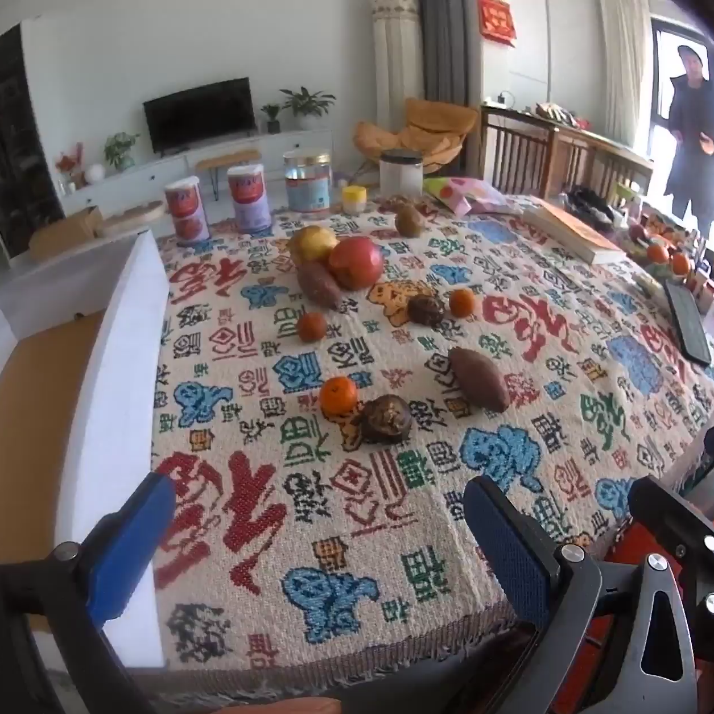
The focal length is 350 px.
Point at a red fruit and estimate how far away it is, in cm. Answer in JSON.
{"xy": [354, 263], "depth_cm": 39.2}
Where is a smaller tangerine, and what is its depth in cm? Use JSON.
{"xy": [338, 396], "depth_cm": 28.9}
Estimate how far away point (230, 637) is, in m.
0.180
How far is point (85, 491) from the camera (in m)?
0.163
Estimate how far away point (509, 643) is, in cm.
17.7
